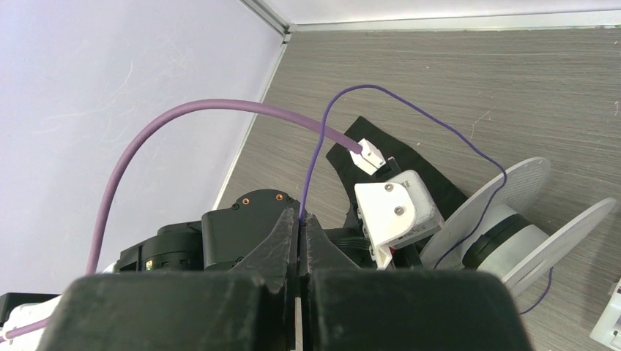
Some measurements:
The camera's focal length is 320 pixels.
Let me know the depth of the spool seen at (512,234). It's roughly 12 inches from the lens.
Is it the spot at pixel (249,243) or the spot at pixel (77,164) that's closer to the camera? The spot at pixel (249,243).
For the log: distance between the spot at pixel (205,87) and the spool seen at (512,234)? Roughly 30 inches.
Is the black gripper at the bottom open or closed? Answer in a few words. It looks closed.
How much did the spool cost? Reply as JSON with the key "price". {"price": "can't tell from the photo"}
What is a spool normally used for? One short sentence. It is used for winding and storing cable, thread or similar material.
